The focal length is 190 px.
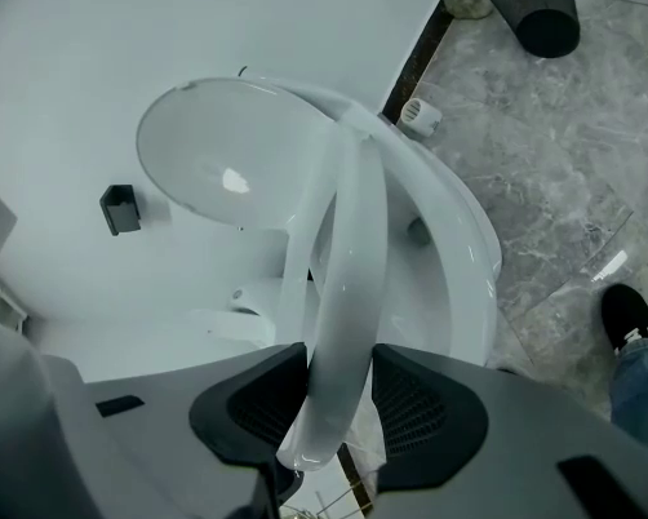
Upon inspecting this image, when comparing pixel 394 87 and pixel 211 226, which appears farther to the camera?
pixel 211 226

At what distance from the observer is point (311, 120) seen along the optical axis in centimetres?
33.9

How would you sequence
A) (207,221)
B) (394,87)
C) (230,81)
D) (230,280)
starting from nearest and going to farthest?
(230,81) < (394,87) < (207,221) < (230,280)

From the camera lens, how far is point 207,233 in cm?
87.5

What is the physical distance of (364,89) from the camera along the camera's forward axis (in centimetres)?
56.5

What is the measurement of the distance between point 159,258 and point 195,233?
29.2 cm

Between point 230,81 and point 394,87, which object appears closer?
point 230,81

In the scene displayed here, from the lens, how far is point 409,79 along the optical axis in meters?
0.56

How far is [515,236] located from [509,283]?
122 mm

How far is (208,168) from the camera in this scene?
1.313 feet

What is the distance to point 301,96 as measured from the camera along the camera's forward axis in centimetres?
30.6

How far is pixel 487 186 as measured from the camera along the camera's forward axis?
1.349 feet

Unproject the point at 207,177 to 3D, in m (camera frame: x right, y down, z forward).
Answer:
(-0.286, -0.195, 0.416)

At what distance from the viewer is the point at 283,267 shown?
50.39 inches

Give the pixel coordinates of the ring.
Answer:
(351,253)

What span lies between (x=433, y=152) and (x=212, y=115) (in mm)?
657

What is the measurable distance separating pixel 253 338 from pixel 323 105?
1.09m

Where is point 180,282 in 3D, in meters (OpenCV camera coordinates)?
(-0.888, 0.145, 1.066)
